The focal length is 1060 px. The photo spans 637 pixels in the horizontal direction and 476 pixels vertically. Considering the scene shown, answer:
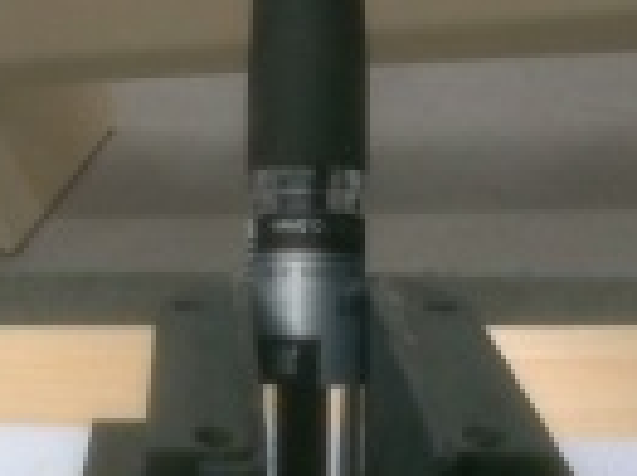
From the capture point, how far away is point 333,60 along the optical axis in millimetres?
92

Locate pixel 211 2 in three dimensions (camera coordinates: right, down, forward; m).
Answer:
(-0.165, -0.355, 1.609)

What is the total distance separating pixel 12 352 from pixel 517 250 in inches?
55.91

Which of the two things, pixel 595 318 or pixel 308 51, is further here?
pixel 595 318

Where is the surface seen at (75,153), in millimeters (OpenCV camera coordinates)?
(-498, -173, 2128)

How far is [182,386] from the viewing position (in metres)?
0.080

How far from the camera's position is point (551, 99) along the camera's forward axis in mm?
2319

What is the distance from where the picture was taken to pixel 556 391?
0.438m

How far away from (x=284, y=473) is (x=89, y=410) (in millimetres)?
377

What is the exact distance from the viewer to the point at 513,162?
2095 mm

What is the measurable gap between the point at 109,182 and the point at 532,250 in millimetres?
854

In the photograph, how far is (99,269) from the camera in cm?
184.4

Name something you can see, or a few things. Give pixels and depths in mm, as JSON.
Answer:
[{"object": "black pen", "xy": [308, 2], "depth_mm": 92}]

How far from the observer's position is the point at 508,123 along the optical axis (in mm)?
2249

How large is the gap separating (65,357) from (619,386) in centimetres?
24.5

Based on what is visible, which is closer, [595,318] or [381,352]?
[381,352]

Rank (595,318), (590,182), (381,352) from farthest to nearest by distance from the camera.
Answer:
(590,182), (595,318), (381,352)

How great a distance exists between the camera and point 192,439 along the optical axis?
72 millimetres
